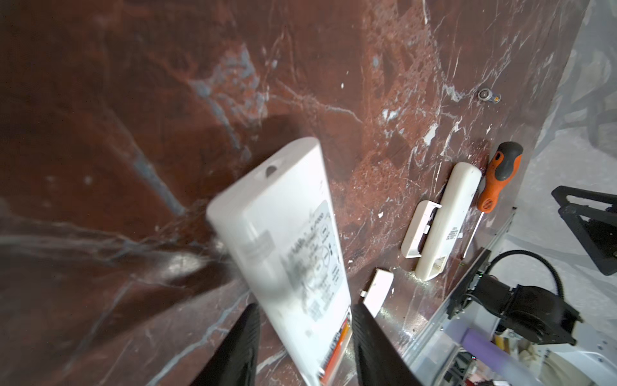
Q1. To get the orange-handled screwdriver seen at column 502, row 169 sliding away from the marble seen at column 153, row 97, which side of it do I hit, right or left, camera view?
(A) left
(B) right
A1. (A)

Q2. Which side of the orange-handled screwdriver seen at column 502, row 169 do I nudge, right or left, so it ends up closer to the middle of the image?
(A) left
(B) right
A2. (B)

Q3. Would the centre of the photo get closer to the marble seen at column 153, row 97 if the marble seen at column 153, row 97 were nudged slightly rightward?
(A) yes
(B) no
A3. (A)

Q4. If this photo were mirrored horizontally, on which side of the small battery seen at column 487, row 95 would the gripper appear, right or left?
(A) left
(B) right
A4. (B)

